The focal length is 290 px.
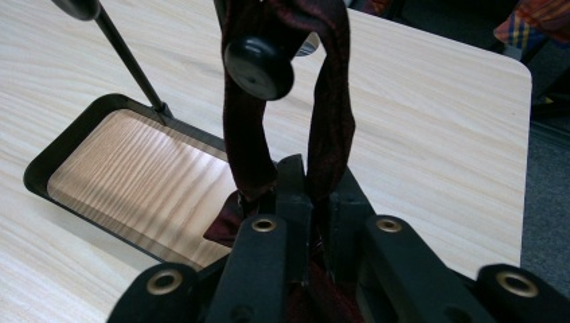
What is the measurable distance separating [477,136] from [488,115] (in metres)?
0.032

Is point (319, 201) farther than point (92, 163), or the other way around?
point (92, 163)

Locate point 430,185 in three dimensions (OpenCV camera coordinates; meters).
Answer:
(0.126, 0.021, 0.251)

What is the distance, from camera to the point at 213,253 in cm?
21.3

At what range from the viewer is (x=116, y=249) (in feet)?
0.719

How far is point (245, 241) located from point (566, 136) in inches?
56.19

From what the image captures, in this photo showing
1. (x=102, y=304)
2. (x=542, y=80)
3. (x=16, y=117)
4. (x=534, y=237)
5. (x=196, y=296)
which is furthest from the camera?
(x=542, y=80)

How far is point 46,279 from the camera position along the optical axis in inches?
8.21

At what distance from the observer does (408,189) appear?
0.249 m

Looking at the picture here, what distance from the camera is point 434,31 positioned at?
1244mm

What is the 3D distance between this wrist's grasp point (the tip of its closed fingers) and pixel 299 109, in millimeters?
184

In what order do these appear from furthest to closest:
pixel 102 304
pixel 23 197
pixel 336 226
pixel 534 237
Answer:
1. pixel 534 237
2. pixel 23 197
3. pixel 102 304
4. pixel 336 226

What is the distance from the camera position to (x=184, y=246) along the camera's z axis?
215 millimetres

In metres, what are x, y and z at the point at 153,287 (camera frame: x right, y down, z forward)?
(-0.025, 0.024, 0.056)

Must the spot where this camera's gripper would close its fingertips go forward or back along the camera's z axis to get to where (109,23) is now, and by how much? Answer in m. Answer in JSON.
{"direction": "forward", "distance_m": 0.058}

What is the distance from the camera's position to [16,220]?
229 millimetres

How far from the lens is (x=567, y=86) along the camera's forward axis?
3.503ft

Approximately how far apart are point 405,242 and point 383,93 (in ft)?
0.862

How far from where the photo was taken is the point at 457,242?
228 mm

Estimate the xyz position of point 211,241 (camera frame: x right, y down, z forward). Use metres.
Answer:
(-0.054, 0.060, 0.217)

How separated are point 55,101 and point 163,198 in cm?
16.5

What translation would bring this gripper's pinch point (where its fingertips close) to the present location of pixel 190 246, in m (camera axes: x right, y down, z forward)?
(-0.078, 0.057, 0.103)

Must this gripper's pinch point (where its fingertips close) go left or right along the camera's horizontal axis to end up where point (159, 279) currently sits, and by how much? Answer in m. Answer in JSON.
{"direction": "left", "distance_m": 0.034}

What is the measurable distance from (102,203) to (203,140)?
0.092m

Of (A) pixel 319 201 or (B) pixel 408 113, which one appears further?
(B) pixel 408 113

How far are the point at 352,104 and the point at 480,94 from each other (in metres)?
0.137

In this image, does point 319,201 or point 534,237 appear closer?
point 319,201
